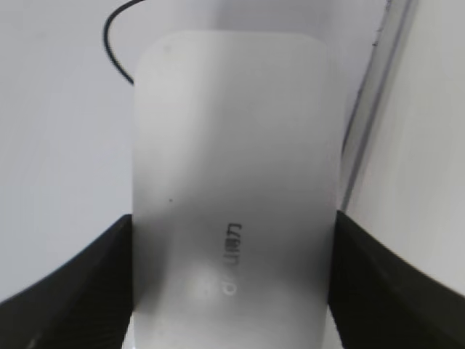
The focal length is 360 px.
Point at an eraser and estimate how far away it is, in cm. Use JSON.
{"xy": [232, 188], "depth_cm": 10.4}
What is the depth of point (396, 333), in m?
0.07
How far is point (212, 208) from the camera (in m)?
0.10
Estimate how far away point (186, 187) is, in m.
0.10
